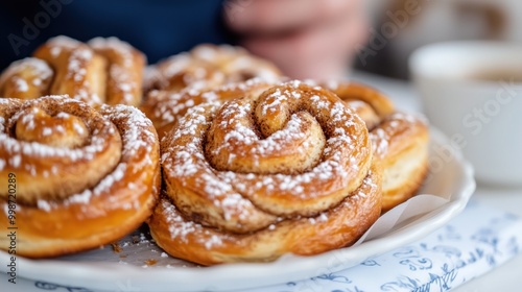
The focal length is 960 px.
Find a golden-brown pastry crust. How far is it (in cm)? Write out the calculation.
Pixel: (266, 177)
Edge pixels: (156, 209), (371, 152)
Size in pixels = sqrt((371 - 156)^2 + (209 - 152)^2) = 222 px
Actual size ≈ 9.8 cm
Distance from the camera = focal length * actual size / size in pixels = 960 * 9.8 / 222 = 42.4 cm
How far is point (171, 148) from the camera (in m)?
0.442
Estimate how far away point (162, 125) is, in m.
0.486
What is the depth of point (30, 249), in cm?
40.6
